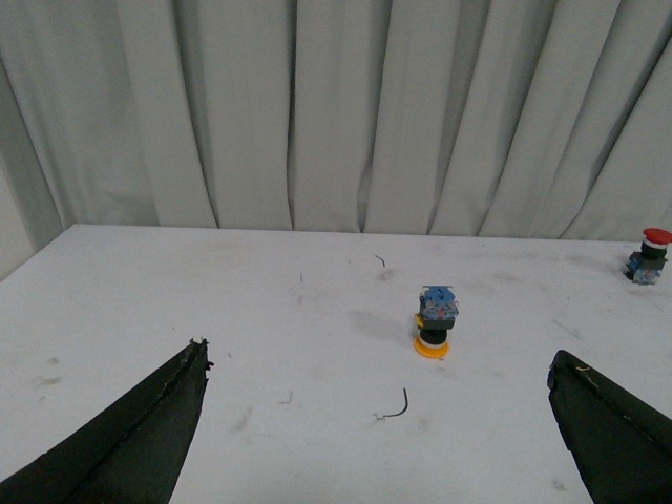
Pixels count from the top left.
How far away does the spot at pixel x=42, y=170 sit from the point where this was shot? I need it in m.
~0.623 meters.
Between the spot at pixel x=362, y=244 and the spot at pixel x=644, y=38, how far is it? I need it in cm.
~45.0 centimeters.
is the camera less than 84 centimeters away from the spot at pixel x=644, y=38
Yes.
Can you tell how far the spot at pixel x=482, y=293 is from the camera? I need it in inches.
~22.5 inches.
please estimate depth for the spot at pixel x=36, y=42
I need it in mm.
~525 millimeters.
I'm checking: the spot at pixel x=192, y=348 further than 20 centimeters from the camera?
No.
